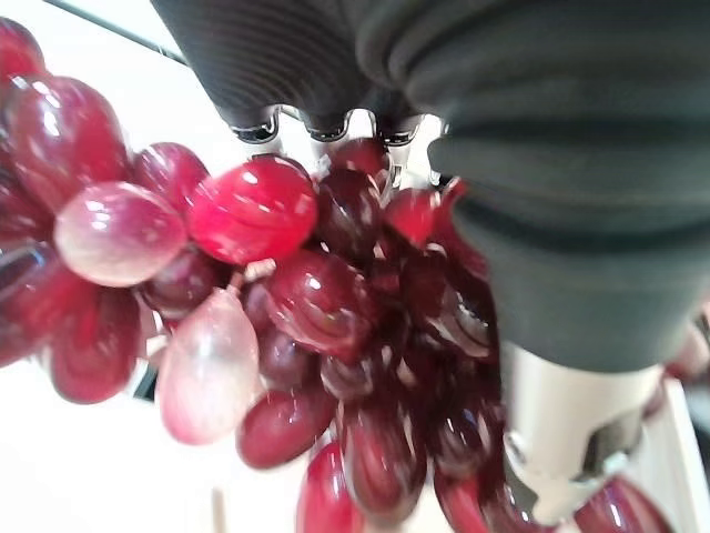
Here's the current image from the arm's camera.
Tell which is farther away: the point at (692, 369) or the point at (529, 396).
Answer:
The point at (692, 369) lies farther out.
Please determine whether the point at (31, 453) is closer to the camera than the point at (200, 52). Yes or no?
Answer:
no
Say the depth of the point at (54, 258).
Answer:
That's 9.1 cm.
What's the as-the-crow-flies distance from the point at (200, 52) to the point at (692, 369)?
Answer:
Approximately 15.4 cm.
